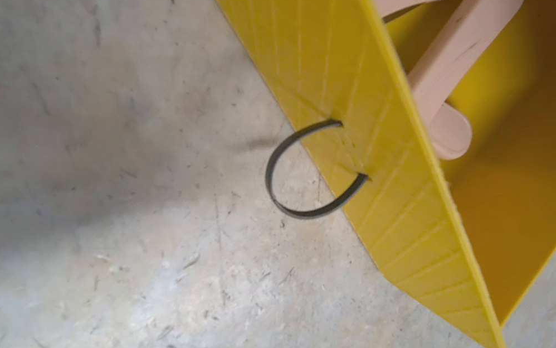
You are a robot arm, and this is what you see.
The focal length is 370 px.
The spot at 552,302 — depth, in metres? 0.323 meters
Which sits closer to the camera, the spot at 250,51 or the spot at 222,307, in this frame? the spot at 250,51
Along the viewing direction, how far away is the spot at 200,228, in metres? 0.143 meters
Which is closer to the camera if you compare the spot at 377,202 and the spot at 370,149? the spot at 370,149
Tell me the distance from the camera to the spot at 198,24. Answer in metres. 0.127 meters
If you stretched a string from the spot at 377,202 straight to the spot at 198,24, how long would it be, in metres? 0.085 meters
